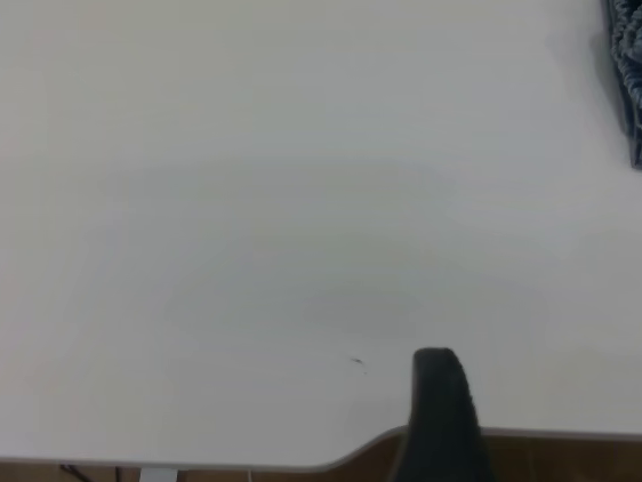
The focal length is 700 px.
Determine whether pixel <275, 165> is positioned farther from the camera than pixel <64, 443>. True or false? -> true
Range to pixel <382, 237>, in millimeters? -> The camera is 412 millimeters from pixel <382, 237>.
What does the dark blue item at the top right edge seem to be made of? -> It seems to be made of thick, textured fabric.
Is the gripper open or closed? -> It isn't possible to tell, because only one dark finger-like part shows at the bottom of the photo.
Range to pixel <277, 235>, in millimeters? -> 414 millimeters or so.
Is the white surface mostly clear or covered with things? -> The white surface is mostly clear.
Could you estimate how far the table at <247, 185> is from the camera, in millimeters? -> 431 millimeters.
